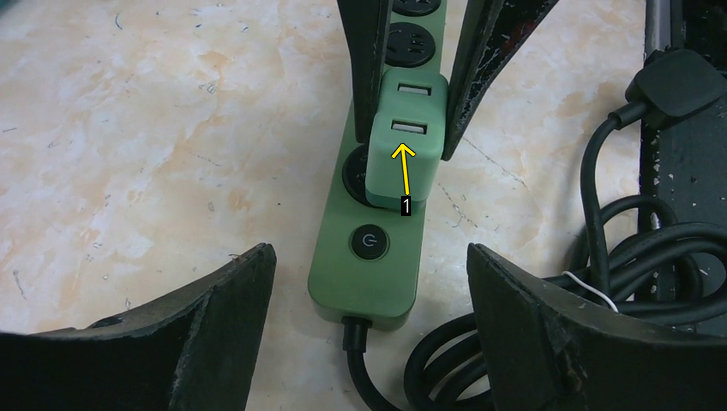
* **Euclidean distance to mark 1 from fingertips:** 4.7 centimetres
